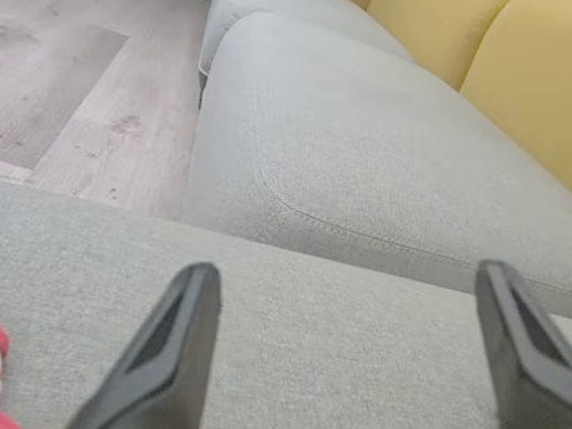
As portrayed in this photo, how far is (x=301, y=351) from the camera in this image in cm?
30.5

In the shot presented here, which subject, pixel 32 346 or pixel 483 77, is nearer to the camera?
pixel 32 346

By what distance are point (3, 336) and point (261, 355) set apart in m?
0.108

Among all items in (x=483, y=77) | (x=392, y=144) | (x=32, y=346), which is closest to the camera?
(x=32, y=346)

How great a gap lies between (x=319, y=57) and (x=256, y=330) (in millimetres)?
869

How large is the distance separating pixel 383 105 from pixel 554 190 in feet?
0.908

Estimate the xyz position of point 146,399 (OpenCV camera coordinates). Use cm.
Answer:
(-1.7, 2.3, 8.0)

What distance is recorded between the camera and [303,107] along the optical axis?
0.823 m

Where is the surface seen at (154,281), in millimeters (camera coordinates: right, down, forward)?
(-64, 33, 324)

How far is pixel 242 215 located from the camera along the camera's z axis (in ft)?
2.038

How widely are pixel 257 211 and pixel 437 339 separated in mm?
279

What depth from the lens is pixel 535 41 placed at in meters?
1.354

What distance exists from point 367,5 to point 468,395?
2.543 m

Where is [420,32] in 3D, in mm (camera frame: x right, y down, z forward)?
(414, -558, 1973)

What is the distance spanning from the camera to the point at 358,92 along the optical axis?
973 millimetres

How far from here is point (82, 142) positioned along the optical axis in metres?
1.353

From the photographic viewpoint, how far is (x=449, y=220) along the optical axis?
0.655 meters

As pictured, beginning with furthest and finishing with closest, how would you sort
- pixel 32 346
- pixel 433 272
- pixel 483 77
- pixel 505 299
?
pixel 483 77, pixel 433 272, pixel 32 346, pixel 505 299

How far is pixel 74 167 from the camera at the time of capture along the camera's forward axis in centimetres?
123.9

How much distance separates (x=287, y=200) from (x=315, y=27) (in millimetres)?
931

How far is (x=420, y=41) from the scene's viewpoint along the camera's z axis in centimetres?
194.9

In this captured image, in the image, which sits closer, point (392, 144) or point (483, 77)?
point (392, 144)
